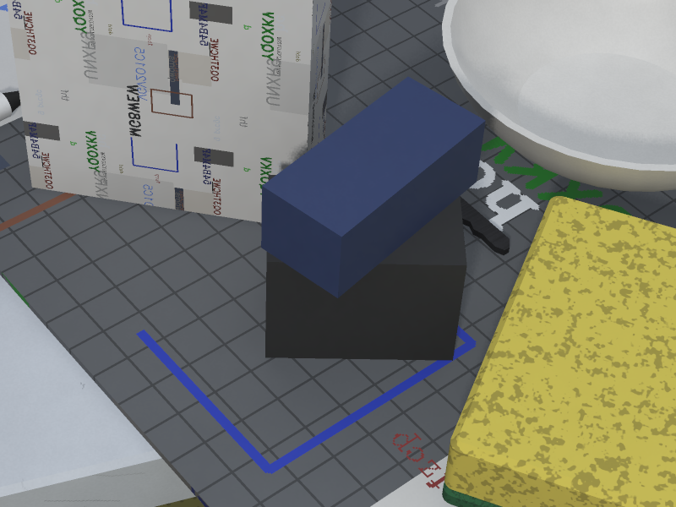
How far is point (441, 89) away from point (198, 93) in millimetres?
121

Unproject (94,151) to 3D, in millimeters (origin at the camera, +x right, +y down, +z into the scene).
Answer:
(-79, -33, 510)

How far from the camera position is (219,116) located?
490mm

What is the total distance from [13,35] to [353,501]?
17.6 centimetres

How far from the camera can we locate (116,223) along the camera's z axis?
20.40 inches

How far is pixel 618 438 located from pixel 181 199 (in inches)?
6.74

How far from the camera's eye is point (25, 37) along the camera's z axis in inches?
18.90

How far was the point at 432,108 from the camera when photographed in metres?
0.46

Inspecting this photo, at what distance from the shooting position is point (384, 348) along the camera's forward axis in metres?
0.48

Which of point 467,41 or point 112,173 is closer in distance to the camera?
point 112,173

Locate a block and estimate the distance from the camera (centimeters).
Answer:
(371, 185), 43.8 centimeters

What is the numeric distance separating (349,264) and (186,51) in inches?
3.49

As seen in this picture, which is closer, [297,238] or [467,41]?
[297,238]

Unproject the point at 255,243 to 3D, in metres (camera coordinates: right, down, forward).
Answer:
(-0.027, -0.003, 0.514)

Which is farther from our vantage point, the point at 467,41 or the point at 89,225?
the point at 467,41

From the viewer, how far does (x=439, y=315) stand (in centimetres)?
46.8

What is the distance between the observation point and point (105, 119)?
49.9 centimetres

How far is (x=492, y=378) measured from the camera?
443mm
